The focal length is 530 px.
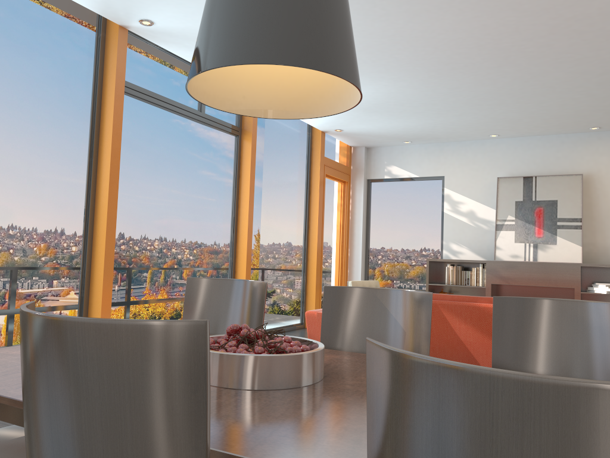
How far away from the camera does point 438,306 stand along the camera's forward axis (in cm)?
402

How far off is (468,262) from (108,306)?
5793 millimetres

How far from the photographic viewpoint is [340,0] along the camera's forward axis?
62.8 inches

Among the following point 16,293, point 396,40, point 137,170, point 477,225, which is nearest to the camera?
point 16,293

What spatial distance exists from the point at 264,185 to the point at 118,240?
2.70 meters

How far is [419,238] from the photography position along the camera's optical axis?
914 centimetres

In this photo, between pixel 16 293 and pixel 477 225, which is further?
pixel 477 225

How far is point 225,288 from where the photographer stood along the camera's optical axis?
2666 millimetres

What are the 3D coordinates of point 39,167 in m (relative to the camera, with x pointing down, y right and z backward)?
(-0.46, -2.18, -4.34)

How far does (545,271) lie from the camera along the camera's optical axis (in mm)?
7482

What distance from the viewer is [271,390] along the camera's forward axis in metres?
1.46

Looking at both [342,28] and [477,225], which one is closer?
[342,28]

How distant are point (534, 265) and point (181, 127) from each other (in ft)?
17.1

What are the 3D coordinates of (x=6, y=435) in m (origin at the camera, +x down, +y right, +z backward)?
(0.68, -0.96, -1.70)

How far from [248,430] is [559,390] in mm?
749

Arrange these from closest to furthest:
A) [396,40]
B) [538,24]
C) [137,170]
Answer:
1. [538,24]
2. [396,40]
3. [137,170]

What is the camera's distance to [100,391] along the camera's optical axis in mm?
881

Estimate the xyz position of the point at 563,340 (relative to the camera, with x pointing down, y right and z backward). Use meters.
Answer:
(0.43, 0.94, -1.93)

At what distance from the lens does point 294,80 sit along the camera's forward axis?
1973mm

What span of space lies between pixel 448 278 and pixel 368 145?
109 inches

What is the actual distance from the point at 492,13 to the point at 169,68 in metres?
3.28

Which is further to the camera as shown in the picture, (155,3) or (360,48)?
(360,48)

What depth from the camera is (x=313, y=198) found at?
8.47m
